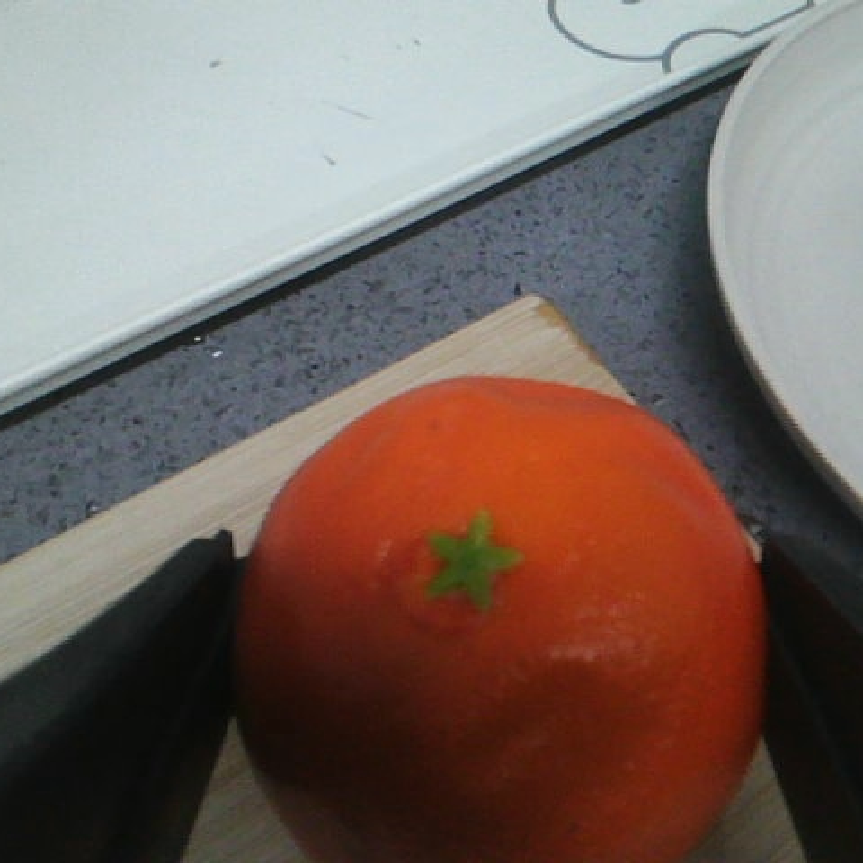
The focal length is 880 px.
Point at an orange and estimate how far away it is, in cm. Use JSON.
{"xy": [502, 621], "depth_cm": 8.9}
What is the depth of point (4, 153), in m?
0.22
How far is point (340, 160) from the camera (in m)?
0.22
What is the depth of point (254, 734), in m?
0.10
